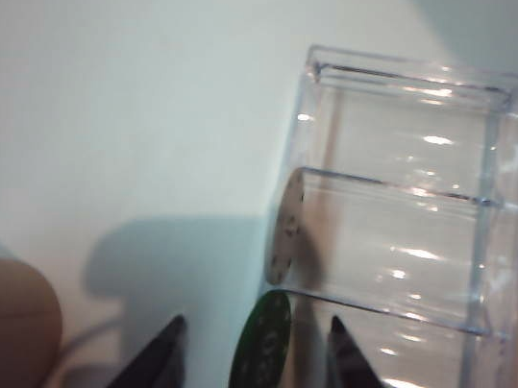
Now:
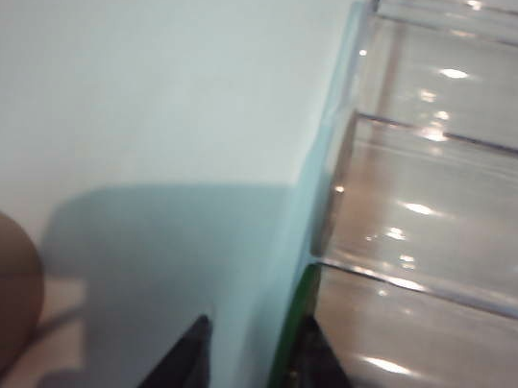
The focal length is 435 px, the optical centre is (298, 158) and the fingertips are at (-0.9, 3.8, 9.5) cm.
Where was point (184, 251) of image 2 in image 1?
[173, 280]
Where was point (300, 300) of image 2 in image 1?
[256, 319]
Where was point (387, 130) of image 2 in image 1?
[332, 177]
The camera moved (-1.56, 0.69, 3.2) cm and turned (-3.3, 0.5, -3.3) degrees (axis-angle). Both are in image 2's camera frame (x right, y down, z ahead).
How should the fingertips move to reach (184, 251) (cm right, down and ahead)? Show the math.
In image 1: (173, 280)
Lens distortion: small
With the camera's turn undone = (173, 280) rotated by (3.3, -0.5, 3.3) degrees = (165, 246)
Disparity in x = 165 − 184 = -19 px
Pixels from centre = 165 − 298 = -133 px
Depth = (focal length × move right − pixels from centre × move ahead) ÷ disparity = (435 × (-1.56) − (-133) × 3.2) ÷ (-19) = (-678.6 − (-425.6)) ÷ (-19) = -253 ÷ (-19) = 13.3 cm
Right of the camera = (x − centre x) × depth ÷ focal length = (184 − 298) × 13.3 ÷ 435 = -3.5 cm
Down from the camera = (y − centre y) × depth ÷ focal length = (251 − 158) × 13.3 ÷ 435 = 2.8 cm
From the fingertips = (right, down, depth) − fingertips = (-3.5, 2.8, 13.3) − (-0.9, 3.8, 9.5) = (-2.6, -1.0, 3.8) cm
Would closing now pinch that exact spot? no
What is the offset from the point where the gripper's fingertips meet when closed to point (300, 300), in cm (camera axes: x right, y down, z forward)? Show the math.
In image 1: (256, 319)
Lens distortion: small
With the camera's turn undone = (256, 319) rotated by (3.3, -0.5, 3.3) degrees = (245, 289)
Disparity in x = 245 − 300 = -55 px
Pixels from centre = 245 − 298 = -53 px
Depth = (focal length × move right − pixels from centre × move ahead) ÷ disparity = (435 × (-1.56) − (-53) × 3.2) ÷ (-55) = (-678.6 − (-169.6)) ÷ (-55) = -509 ÷ (-55) = 9.3 cm
Right of the camera = (x − centre x) × depth ÷ focal length = (300 − 298) × 9.3 ÷ 435 = 0.0 cm
Down from the camera = (y − centre y) × depth ÷ focal length = (300 − 158) × 9.3 ÷ 435 = 3.0 cm
From the fingertips = (right, down, depth) − fingertips = (0.0, 3.0, 9.3) − (-0.9, 3.8, 9.5) = (0.9, -0.8, -0.2) cm
Would closing now pinch that exact spot? yes
